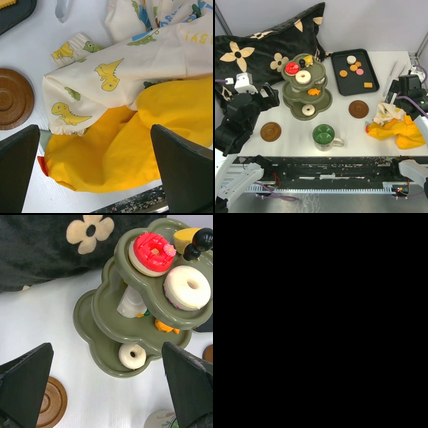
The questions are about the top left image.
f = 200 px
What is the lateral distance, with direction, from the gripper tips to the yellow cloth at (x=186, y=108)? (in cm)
Right 10.8 cm.
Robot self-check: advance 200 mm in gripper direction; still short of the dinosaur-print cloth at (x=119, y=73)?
Nope.
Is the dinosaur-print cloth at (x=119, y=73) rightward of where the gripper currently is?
Yep.
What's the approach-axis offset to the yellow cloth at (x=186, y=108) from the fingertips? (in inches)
2.5 in.
